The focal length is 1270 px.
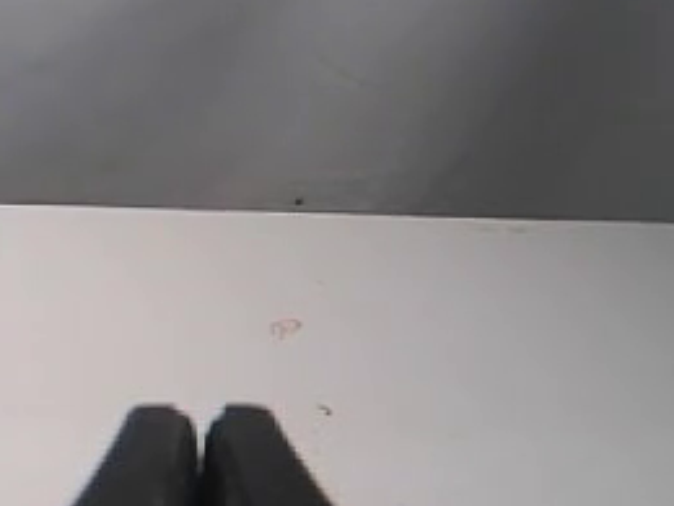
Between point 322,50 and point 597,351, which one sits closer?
point 597,351

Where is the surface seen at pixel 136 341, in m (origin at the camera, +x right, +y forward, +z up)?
(-0.089, 0.562, -0.039)

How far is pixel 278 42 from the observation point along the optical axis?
0.852 m

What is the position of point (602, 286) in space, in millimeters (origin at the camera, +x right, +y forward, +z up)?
(128, 645, -16)

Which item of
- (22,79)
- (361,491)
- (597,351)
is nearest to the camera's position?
(361,491)

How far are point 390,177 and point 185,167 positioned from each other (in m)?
0.144

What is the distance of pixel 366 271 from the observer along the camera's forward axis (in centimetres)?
64.1

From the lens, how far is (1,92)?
0.850m

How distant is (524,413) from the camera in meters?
0.536

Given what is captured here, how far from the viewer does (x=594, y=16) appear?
2.843 ft

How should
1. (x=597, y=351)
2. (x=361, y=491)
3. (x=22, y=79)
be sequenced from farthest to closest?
(x=22, y=79), (x=597, y=351), (x=361, y=491)

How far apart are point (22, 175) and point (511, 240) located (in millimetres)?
369

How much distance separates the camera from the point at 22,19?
0.828 m

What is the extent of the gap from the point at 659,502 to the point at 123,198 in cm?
50.1

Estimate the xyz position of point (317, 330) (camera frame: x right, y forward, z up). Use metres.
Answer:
(-0.009, 0.584, -0.035)

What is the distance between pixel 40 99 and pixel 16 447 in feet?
1.379

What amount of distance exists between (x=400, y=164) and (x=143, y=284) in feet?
1.084

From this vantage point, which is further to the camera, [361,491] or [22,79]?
[22,79]

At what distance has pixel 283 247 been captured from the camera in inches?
25.90

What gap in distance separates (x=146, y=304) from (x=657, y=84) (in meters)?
0.448

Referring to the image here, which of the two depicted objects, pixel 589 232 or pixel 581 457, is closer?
pixel 581 457

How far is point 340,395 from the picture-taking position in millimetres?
536

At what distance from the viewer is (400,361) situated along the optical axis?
1.850 feet
